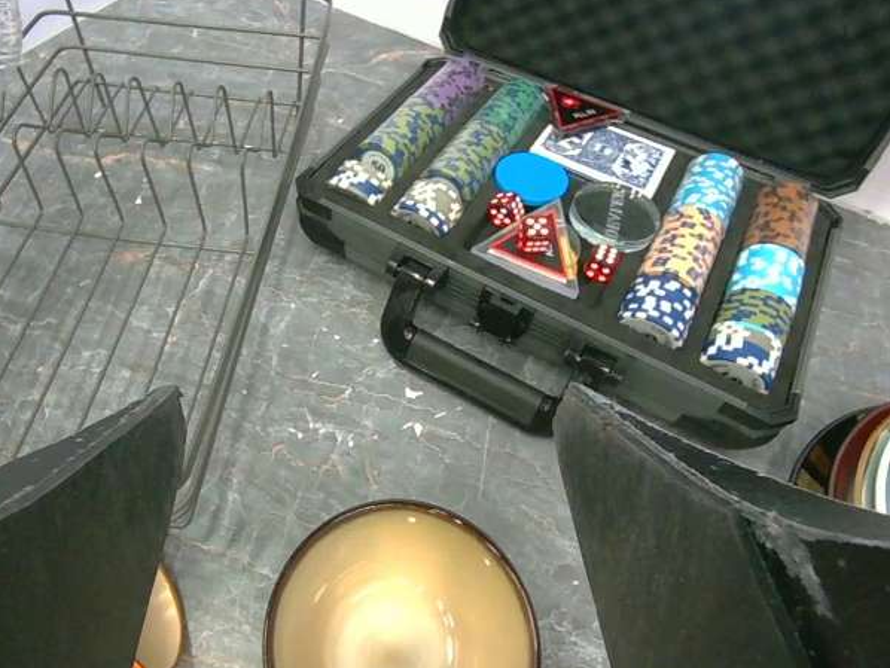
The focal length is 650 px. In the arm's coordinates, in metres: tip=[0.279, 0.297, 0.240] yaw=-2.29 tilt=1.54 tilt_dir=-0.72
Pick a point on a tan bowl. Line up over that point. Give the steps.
Tan bowl: at (399, 601)
Where the gripper would land: (360, 604)
Offset right in the picture ≈ 0.019 m
Offset up in the picture ≈ 0.003 m
Picture right, in the arm's axes = (cos(yaw), sin(yaw)) = (cos(-2.29), sin(-2.29)) = (-0.659, -0.752)
Picture up, in the arm's axes = (-sin(yaw), cos(yaw)) = (0.752, -0.659)
Move = offset right × picture right + offset up × picture up = 0.019 × (-0.659, -0.752) + 0.003 × (0.752, -0.659) = (-0.010, -0.016) m
Target = tip + move = (0.279, 0.297) + (-0.010, -0.016) = (0.269, 0.281) m
Length of the move = √((-0.010)² + (-0.016)²) = 0.019 m
Lined up before moving (within 0.02 m)? 0.019 < 0.02, so yes
